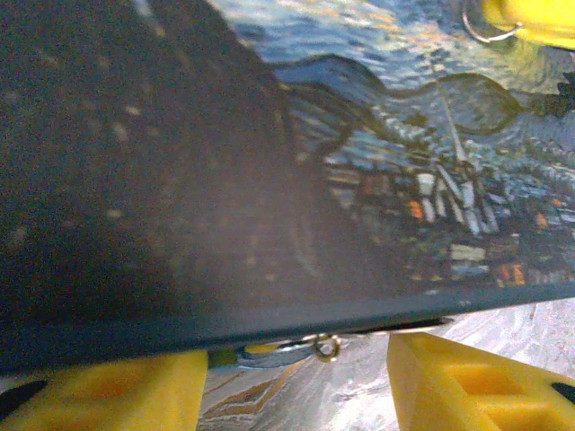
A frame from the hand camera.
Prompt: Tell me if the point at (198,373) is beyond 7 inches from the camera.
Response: no

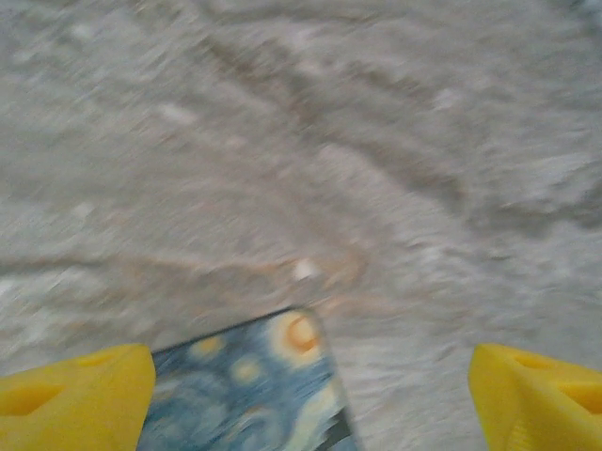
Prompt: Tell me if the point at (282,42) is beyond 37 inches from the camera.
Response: no

